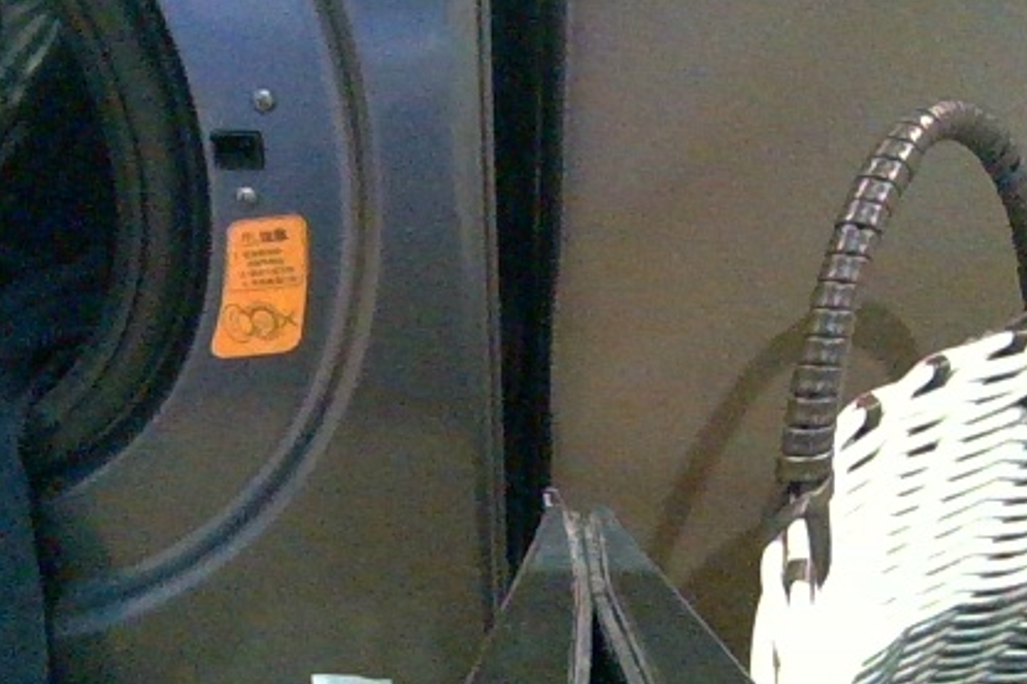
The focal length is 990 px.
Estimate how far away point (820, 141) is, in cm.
35.4
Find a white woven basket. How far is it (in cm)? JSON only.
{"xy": [1018, 658], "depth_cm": 40.3}
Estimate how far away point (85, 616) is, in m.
0.486
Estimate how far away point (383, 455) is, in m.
0.416
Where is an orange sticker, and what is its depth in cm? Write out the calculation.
Position in the image: (260, 312)
Edges: (225, 282), (306, 292)
Size in the image = sqrt((306 - 225)^2 + (292 - 282)^2) = 82 px
Actual size: about 3.2 cm
Distance = focal length * actual size / size in the image = 990 * 3.2 / 82 = 38.6 cm
